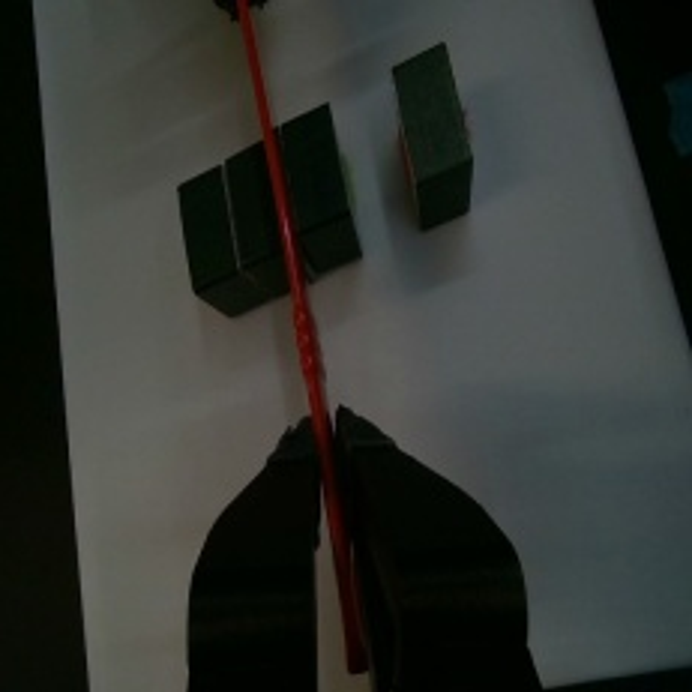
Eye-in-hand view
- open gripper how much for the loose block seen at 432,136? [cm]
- Probably around 2.2 cm.
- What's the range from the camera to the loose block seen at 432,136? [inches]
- About 6.5 in from the camera.
